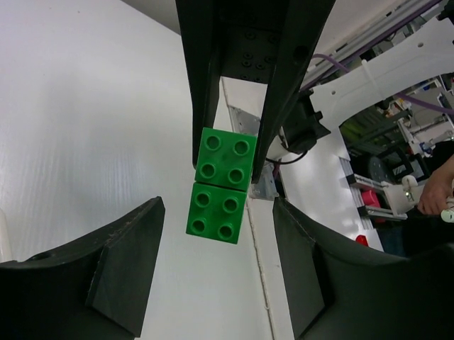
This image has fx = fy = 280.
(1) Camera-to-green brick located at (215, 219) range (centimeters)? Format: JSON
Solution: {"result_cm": 15.7}
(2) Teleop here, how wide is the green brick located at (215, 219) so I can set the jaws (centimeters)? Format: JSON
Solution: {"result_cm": 3.0}
